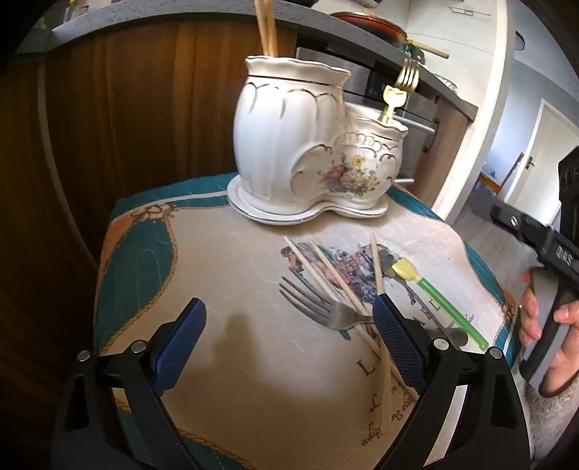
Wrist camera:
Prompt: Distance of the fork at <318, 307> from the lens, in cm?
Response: 15.9cm

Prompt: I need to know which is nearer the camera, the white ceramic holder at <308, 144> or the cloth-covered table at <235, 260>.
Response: The white ceramic holder

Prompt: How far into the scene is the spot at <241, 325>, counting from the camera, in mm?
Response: 138mm

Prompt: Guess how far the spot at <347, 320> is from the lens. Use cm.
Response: 15.4cm

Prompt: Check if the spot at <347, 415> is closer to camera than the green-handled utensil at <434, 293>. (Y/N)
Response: Y

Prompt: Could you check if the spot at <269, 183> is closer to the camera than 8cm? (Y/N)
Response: N

